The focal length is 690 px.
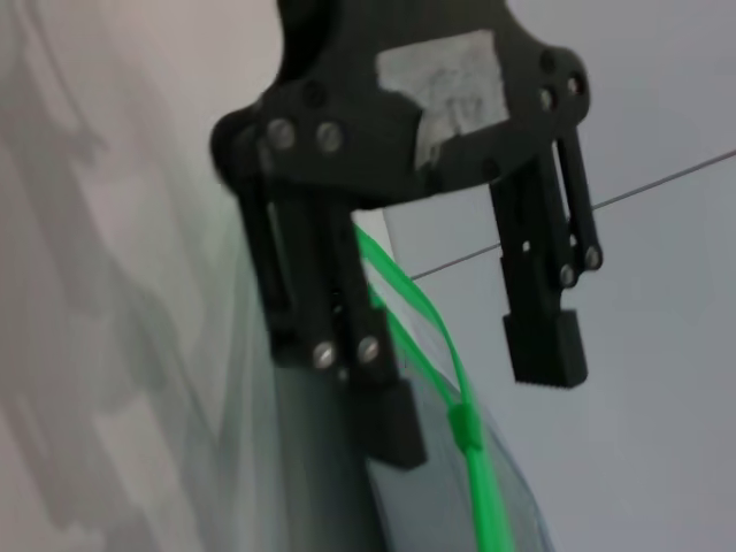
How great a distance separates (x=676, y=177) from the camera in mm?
517

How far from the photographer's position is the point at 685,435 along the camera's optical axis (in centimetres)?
50.2

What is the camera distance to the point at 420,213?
0.577 m

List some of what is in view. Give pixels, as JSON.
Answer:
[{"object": "zipper", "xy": [419, 311]}]

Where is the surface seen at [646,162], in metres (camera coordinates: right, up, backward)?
(0.202, 0.086, -0.523)

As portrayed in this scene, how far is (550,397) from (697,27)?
11.58 inches

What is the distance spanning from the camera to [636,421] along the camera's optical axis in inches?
20.26

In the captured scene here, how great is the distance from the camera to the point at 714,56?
1.667 ft

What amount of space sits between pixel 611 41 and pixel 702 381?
0.853 ft

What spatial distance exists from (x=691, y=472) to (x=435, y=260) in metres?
0.243

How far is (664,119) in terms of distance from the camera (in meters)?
0.520

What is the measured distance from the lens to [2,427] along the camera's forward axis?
0.482ft

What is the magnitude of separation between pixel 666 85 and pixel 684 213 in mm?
96

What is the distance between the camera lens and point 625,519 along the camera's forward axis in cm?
50.7

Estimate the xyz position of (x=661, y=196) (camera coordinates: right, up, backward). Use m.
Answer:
(0.211, 0.060, -0.518)
